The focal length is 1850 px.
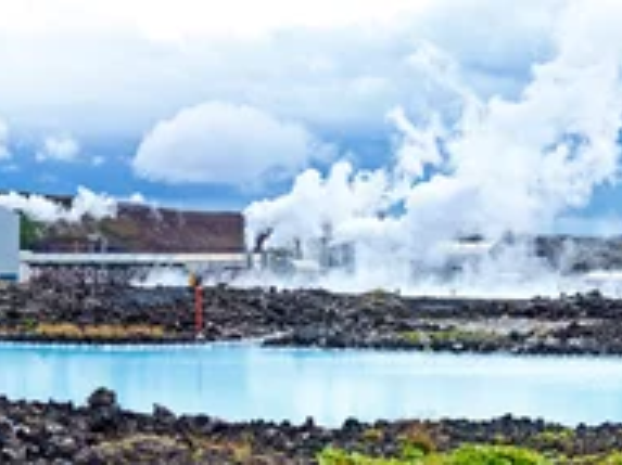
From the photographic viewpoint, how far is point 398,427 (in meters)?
21.2

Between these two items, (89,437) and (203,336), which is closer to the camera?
(89,437)

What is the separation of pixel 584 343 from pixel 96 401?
2353cm

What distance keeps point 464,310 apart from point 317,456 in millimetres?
41349

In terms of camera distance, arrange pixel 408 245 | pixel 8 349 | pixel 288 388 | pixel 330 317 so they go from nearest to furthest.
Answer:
1. pixel 288 388
2. pixel 8 349
3. pixel 330 317
4. pixel 408 245

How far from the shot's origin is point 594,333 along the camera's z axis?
155ft

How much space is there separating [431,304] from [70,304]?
13524 mm

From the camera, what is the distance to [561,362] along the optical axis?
41.2 m

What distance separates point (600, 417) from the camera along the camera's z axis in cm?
2717

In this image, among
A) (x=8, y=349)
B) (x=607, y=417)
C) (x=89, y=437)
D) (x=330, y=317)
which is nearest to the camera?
(x=89, y=437)

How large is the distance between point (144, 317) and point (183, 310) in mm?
2697

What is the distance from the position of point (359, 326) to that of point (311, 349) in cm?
627

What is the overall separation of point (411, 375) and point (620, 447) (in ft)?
58.6

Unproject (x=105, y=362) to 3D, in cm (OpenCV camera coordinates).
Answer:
(-439, 280, 4012)

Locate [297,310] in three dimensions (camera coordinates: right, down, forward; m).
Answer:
(-0.39, 2.37, 56.35)

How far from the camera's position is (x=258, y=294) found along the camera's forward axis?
212 feet

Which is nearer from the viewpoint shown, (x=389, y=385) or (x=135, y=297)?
(x=389, y=385)

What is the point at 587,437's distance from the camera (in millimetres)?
20367

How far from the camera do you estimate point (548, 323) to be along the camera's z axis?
52.4 meters

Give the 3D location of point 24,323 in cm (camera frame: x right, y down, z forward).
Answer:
(-751, 240, 4920)

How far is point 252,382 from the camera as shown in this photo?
35194 mm

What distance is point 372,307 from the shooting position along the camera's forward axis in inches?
2335

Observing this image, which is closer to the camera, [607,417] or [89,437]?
[89,437]
